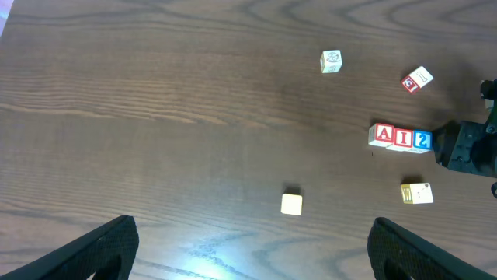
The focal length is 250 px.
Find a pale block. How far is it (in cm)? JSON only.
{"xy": [290, 199], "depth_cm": 39.5}
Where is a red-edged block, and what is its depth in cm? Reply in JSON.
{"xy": [402, 134], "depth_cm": 40.5}
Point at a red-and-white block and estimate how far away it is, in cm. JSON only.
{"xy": [380, 138], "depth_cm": 40.7}
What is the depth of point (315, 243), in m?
0.406
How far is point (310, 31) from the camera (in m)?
0.496
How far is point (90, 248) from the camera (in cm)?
7.0
